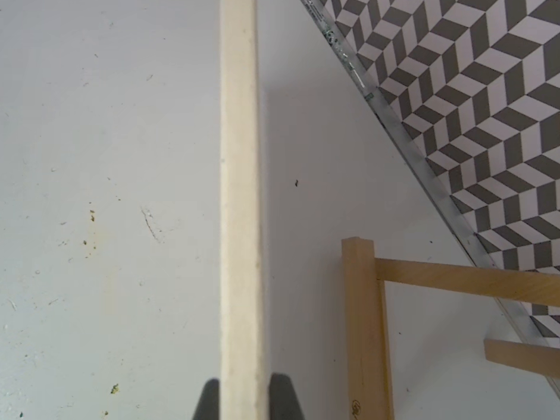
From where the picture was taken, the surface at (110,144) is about 0.392 m away.
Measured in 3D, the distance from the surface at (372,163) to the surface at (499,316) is 0.206 m.
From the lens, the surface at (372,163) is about 0.497 m away.
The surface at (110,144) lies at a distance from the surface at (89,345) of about 0.184 m.
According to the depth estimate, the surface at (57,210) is 0.361 m from the camera.
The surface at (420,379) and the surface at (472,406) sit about 0.061 m from each other.
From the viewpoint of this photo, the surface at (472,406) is 0.470 m away.
